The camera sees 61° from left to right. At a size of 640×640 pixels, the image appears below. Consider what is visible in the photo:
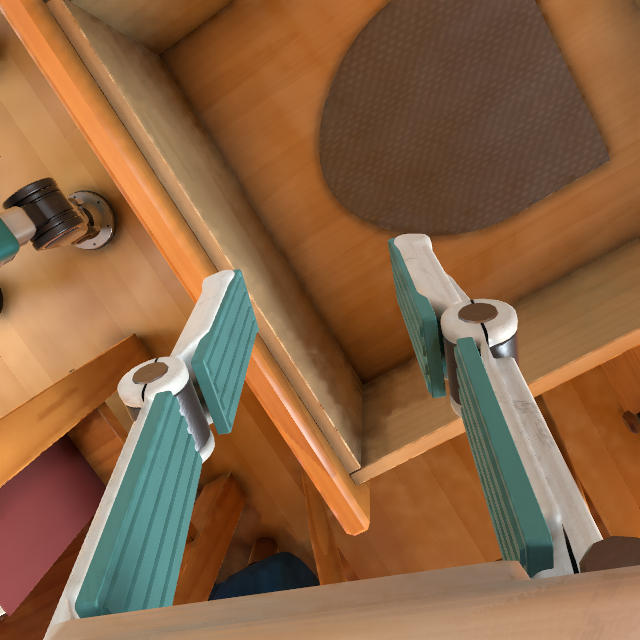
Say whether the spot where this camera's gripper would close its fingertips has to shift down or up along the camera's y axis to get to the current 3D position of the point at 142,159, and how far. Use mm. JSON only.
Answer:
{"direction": "up", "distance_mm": 99}

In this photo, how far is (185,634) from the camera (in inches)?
2.04

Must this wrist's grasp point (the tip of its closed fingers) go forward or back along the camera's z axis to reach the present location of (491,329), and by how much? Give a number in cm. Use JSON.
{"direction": "back", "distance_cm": 5.4}

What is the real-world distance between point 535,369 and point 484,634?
0.362 metres

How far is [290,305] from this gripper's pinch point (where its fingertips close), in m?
0.283

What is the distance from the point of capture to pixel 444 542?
1.017m

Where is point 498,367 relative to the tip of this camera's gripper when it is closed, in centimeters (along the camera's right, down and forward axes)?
(3.8, 1.3, -5.7)

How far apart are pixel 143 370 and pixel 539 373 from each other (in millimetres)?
308

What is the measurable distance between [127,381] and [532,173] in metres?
0.450

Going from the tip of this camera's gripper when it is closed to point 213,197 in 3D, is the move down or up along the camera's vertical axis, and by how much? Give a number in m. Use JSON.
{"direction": "up", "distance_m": 0.089}

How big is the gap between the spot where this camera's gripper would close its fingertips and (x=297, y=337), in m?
0.250

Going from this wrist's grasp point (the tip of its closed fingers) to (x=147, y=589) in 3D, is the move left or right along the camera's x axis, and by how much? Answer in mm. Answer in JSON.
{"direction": "left", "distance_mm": 30}

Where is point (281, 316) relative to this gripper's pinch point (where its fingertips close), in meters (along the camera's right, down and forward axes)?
(-0.029, 0.001, 0.239)

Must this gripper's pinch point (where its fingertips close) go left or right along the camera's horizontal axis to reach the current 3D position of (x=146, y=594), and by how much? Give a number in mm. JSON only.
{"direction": "left", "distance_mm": 30}

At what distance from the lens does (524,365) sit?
396 millimetres

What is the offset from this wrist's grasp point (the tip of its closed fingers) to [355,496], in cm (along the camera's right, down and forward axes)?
(2.5, 12.7, 21.2)

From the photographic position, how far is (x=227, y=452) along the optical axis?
101.0cm

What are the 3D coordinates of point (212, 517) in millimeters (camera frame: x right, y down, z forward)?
(-174, 320, 886)

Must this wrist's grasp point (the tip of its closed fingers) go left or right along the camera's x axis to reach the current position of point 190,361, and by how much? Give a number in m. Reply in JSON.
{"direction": "left", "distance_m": 0.034}

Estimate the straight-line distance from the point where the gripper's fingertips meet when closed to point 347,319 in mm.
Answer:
371
